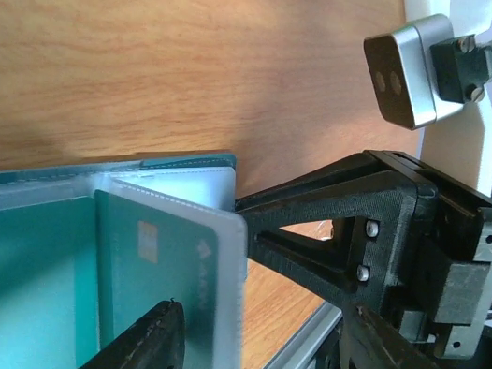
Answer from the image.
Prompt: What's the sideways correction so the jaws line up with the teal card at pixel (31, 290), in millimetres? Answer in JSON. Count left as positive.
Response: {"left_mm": 68}

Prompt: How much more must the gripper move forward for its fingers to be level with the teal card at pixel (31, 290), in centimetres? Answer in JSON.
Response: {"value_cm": 1.1}

